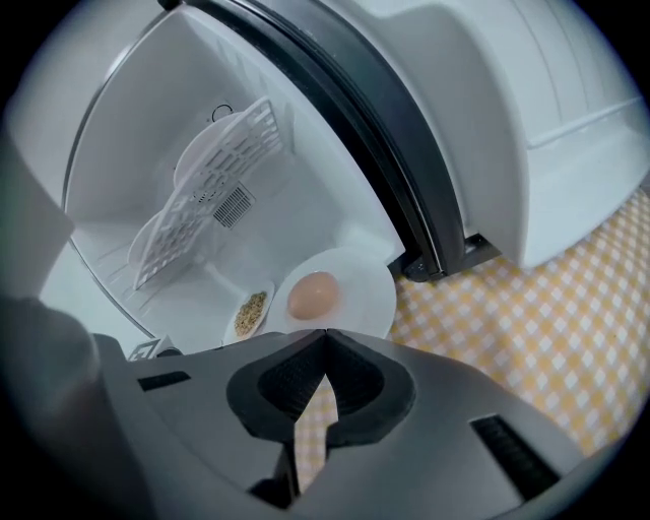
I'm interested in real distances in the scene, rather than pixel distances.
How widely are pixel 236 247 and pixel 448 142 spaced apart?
0.394m

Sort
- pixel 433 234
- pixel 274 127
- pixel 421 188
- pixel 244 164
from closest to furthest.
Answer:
pixel 421 188 → pixel 433 234 → pixel 274 127 → pixel 244 164

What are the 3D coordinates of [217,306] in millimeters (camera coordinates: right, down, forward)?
(-255, 116, 310)

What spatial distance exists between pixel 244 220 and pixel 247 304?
18.0 cm

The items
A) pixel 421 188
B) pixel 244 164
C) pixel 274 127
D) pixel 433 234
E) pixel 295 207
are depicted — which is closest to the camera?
pixel 421 188

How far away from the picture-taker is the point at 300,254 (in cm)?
35.8

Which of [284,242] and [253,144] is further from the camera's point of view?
[284,242]

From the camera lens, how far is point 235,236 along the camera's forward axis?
322 millimetres

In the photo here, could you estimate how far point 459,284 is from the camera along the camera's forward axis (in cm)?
13.4

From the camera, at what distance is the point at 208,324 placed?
0.260 meters

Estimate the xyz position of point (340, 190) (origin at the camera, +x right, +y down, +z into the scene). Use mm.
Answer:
(20, -87, 191)

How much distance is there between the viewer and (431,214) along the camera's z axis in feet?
0.303

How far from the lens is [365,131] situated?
76 mm

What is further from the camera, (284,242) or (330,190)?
(284,242)

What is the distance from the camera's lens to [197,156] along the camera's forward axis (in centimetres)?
11.5

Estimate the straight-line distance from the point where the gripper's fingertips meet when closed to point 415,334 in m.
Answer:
0.108

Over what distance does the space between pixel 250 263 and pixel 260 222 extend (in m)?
0.106

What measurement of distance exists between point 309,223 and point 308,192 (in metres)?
0.068

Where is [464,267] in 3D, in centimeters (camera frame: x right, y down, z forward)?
(12.7, 1.0, 11.2)

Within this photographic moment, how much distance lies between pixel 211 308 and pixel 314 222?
0.305 meters

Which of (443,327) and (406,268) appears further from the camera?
(406,268)

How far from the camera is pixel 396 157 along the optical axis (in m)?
0.078

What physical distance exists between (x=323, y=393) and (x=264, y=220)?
327mm

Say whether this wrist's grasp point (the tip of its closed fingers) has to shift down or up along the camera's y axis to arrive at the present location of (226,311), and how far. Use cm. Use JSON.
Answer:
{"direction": "down", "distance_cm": 7.9}

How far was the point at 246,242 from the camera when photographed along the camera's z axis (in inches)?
13.08

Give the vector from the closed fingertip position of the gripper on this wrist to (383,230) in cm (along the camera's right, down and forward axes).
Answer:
(6.9, -8.2, 5.2)

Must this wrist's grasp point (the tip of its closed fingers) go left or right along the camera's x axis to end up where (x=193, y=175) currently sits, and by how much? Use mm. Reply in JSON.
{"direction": "left", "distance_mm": 139}
